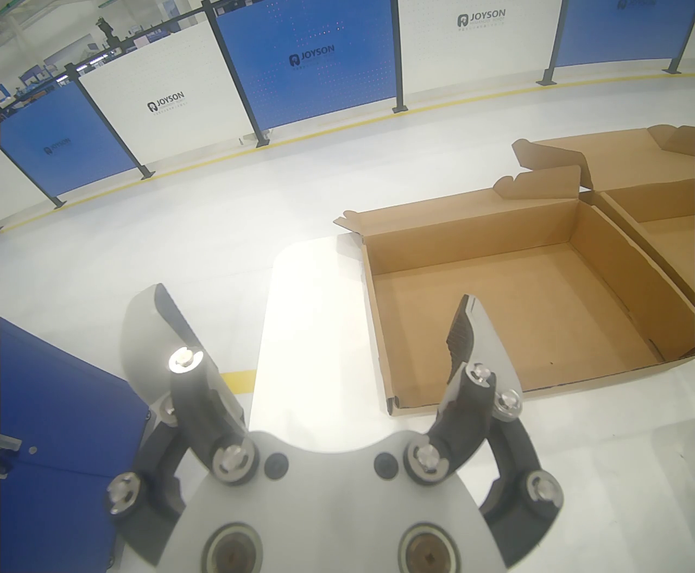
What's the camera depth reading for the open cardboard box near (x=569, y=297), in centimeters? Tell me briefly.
Around 32.2 centimetres.
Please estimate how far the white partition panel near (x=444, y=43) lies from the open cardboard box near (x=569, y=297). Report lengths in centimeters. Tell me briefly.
Just about 295.5 centimetres.
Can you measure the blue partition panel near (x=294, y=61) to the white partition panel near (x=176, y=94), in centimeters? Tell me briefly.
Straight line: 120.5 centimetres.
